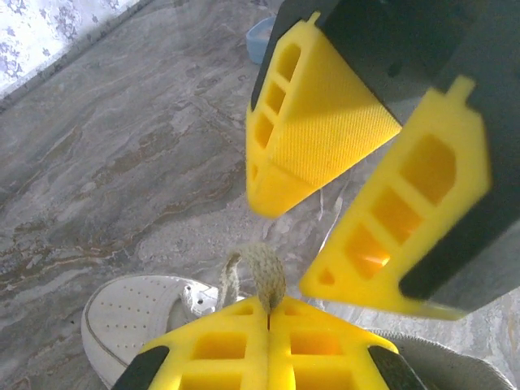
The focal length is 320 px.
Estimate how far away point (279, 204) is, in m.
0.119
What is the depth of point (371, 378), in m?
0.054
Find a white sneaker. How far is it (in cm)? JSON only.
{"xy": [131, 310], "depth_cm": 22.7}
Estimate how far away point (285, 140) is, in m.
0.102
